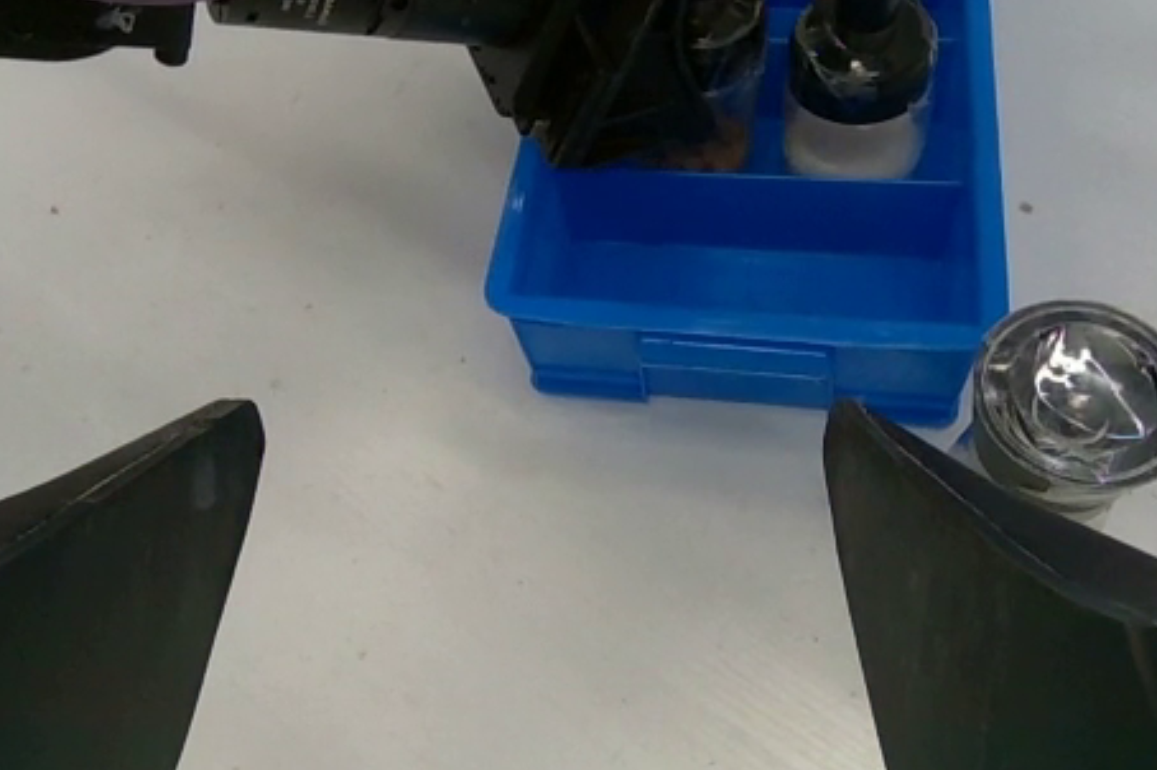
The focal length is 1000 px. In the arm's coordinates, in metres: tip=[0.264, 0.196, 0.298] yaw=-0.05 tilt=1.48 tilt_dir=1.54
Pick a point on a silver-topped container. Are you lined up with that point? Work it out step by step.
Silver-topped container: pixel (1084, 406)
Going straight down, the gripper lands at: (677, 763)
Error right in the image ≈ 0.133 m
Error up in the image ≈ 0.072 m
Image right, in the arm's axes = (cos(yaw), sin(yaw)) = (cos(-0.05), sin(-0.05)) = (0.999, -0.050)
Image up, in the arm's axes = (-sin(yaw), cos(yaw)) = (0.050, 0.999)
Move = error right × image right + error up × image up = 0.133 × (0.999, -0.050) + 0.072 × (0.050, 0.999) = (0.136, 0.065) m
Goal = tip + move = (0.264, 0.196) + (0.136, 0.065) = (0.400, 0.261) m
Length of the move = √(0.136² + 0.065²) = 0.151 m
Lined up (within 0.02 m)? 0.151 ≥ 0.02, so no
